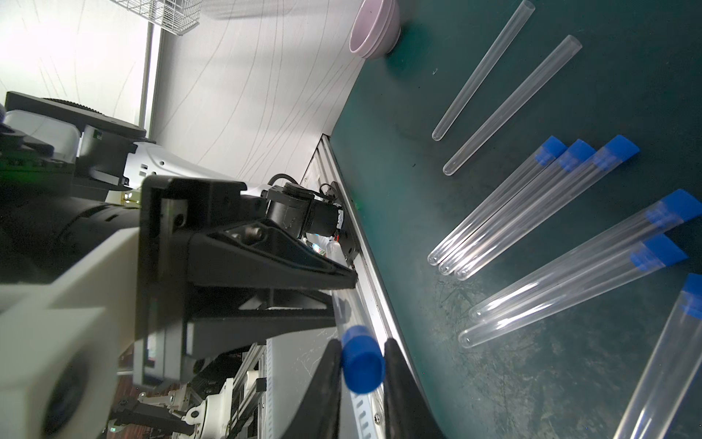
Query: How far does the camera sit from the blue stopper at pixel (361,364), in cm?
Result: 8.1 cm, roughly.
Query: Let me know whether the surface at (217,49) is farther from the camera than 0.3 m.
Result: Yes
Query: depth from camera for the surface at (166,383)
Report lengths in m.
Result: Its depth is about 0.116 m.
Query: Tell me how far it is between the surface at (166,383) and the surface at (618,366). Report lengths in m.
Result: Around 0.253 m, point to point.
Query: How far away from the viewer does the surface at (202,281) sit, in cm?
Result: 11.3 cm.
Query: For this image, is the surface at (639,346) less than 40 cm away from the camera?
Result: Yes
